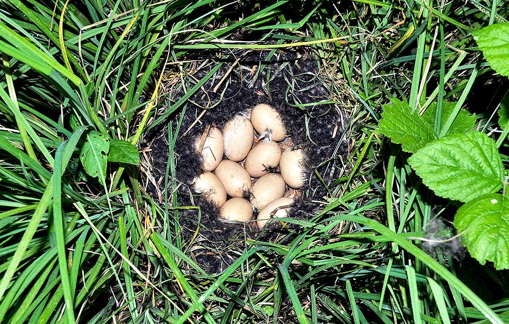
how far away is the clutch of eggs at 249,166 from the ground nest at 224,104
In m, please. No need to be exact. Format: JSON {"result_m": 0.09}
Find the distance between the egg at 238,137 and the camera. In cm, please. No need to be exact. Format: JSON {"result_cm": 60}
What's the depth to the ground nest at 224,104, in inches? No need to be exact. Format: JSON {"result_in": 23}
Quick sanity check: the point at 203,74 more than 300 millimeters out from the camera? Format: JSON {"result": true}
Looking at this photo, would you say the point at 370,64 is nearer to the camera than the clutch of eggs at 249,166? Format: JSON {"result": true}
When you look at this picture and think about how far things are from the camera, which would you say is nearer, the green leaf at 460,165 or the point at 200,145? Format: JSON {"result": "green leaf at 460,165"}
